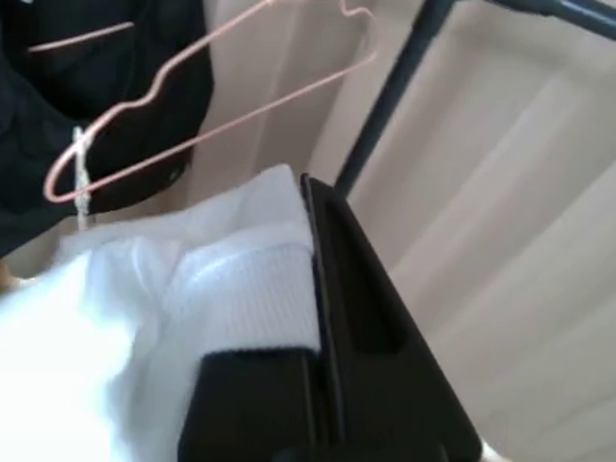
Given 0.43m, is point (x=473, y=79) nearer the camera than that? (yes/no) No.
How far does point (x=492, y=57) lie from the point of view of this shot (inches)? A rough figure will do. The camera is 28in from point (x=492, y=57).
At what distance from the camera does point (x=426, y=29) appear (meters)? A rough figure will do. The camera is 0.40m from point (x=426, y=29).
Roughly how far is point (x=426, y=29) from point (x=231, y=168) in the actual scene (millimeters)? Best guess: 653mm.
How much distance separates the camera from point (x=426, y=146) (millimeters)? Maybe 850mm.
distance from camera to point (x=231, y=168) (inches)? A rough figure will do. Depth: 40in.
